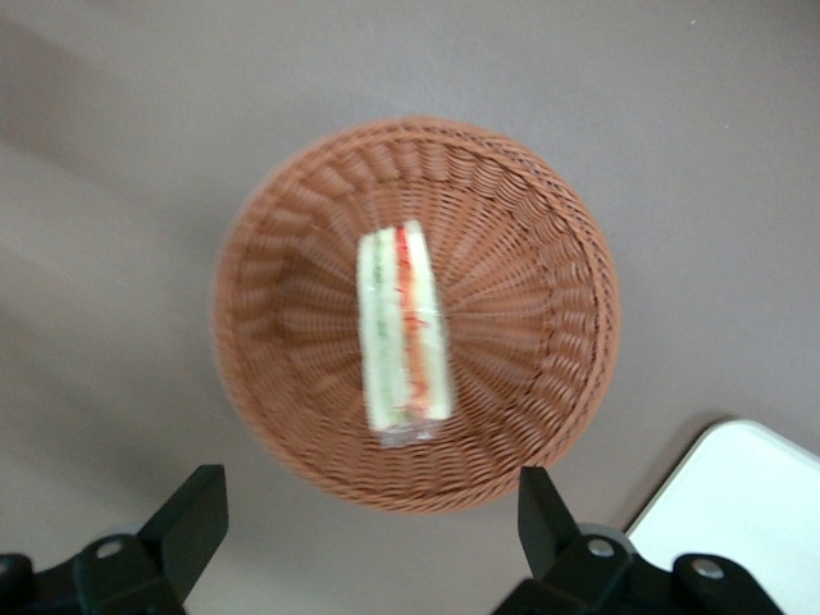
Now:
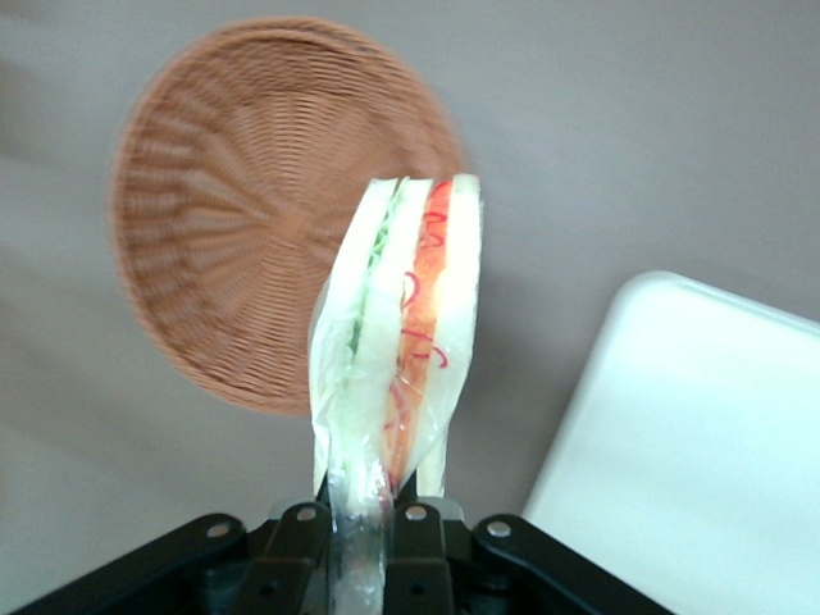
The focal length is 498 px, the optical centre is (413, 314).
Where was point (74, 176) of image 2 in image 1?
[148, 206]
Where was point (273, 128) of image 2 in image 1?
[407, 215]
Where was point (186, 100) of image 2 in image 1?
[329, 176]
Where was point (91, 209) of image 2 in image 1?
[164, 247]
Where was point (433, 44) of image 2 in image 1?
[586, 169]
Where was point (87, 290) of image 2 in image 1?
[143, 332]
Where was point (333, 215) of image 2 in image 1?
[453, 316]
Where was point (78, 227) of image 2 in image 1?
[143, 263]
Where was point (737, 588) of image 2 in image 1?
out of view
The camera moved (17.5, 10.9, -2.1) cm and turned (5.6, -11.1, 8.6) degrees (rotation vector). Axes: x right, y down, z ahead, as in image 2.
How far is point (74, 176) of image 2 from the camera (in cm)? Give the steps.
Same point in image 1: (148, 206)
Lens distortion: small
Without the rotation = (148, 206) rotated by (-5.6, 11.1, -8.6) degrees = (255, 293)
Parallax in x = 255 − 74 = 181 px
Pixels from centre = 255 − 413 = -158 px
Depth = (focal length × move right − pixels from centre × move ahead) ÷ parallax = (498 × 17.5 − (-158) × (-2.1)) ÷ 181 = (8715 − 331.8) ÷ 181 = 8383.2 ÷ 181 = 46.3 cm
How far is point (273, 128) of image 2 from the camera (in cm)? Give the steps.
Same point in image 1: (407, 215)
Lens distortion: small
Without the rotation = (407, 215) rotated by (-5.6, 11.1, -8.6) degrees = (492, 258)
Parallax in x = 492 − 273 = 219 px
Pixels from centre = 492 − 413 = 79 px
Depth = (focal length × move right − pixels from centre × move ahead) ÷ parallax = (498 × 17.5 − 79 × (-2.1)) ÷ 219 = (8715 − (-165.9)) ÷ 219 = 8880.9 ÷ 219 = 40.6 cm
